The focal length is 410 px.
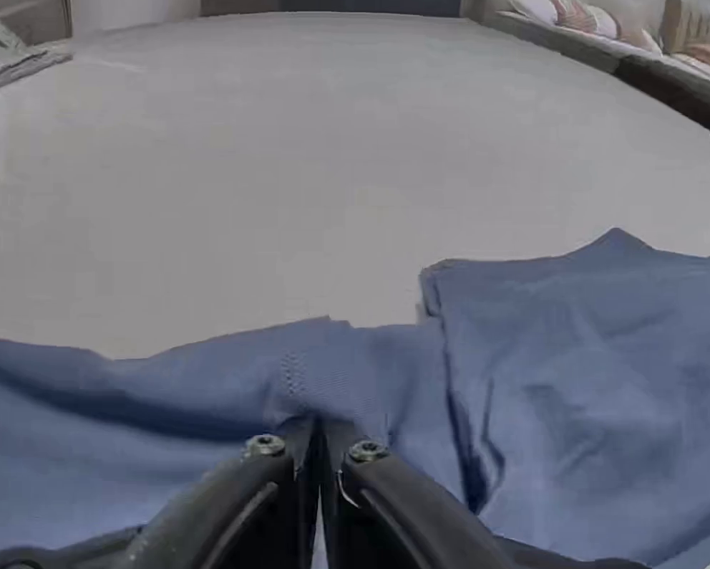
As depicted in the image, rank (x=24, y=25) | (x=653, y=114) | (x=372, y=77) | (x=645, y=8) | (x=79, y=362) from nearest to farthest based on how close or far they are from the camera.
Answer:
(x=79, y=362) → (x=372, y=77) → (x=653, y=114) → (x=24, y=25) → (x=645, y=8)

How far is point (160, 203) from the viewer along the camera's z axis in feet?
0.739

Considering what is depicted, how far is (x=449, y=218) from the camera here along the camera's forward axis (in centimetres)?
23.3

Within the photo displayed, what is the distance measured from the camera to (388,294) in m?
0.184

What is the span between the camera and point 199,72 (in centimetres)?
45.9

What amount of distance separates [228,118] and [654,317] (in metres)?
0.352

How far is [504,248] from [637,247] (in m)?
0.102

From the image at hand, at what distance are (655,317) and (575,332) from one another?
0.060 meters

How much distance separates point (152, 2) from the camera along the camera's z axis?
6.409ft

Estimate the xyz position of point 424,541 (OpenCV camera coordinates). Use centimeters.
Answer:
(1.3, 4.6, 6.4)

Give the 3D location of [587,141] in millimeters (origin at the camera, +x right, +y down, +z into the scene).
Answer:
(245, -144, 365)

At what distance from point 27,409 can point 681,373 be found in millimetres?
291

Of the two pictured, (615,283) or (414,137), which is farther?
(414,137)

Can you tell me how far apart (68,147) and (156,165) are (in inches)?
4.52

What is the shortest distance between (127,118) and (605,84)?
0.815 m

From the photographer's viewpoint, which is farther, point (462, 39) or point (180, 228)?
point (462, 39)

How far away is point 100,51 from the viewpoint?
0.650 m

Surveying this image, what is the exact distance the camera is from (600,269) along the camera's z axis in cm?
20.5

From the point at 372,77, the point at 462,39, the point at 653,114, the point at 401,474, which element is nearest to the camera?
the point at 401,474

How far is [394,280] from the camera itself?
19.1cm

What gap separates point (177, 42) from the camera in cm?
66.7

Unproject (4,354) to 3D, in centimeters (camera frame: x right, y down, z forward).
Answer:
(-14.2, 3.2, 12.5)

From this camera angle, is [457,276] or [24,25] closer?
[457,276]
